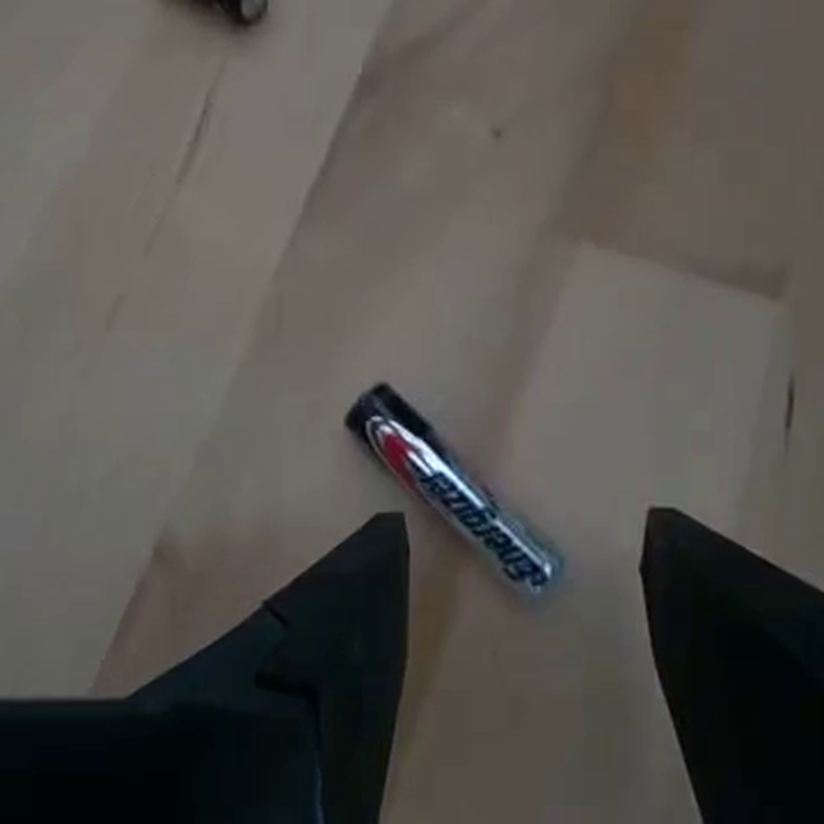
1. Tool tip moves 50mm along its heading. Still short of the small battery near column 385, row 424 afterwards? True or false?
false
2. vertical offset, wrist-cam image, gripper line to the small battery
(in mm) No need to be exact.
The up/down move of the end effector in its own frame that lines it up with the small battery is 10mm up.
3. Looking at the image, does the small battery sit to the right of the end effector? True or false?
false
